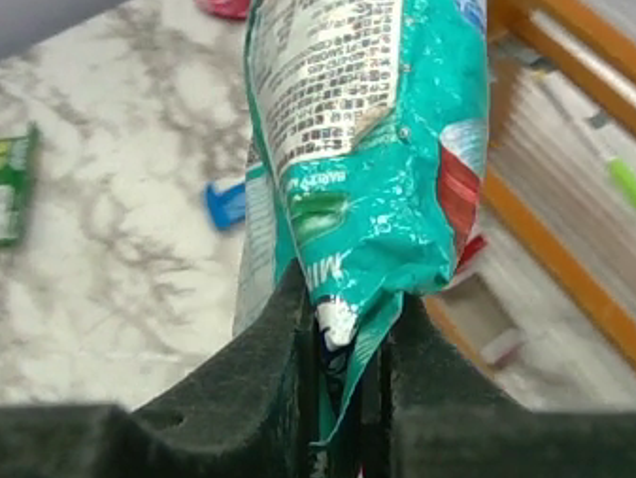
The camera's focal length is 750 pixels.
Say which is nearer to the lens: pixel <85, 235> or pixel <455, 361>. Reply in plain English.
In this photo, of pixel <85, 235> and pixel <455, 361>, the one closer to the camera is pixel <455, 361>.

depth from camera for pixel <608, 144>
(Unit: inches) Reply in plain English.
Seen from the camera, pixel <608, 144> lies at a depth of 19.9 in.

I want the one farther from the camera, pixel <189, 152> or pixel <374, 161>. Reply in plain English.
Of pixel <189, 152> and pixel <374, 161>, the more distant from the viewpoint is pixel <189, 152>.

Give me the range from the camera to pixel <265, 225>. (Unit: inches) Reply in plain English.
The camera is separated from pixel <265, 225> by 6.3 in.

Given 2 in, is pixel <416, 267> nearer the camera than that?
nope

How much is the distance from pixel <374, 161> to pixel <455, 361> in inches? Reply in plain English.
The distance of pixel <374, 161> from pixel <455, 361> is about 1.5 in.

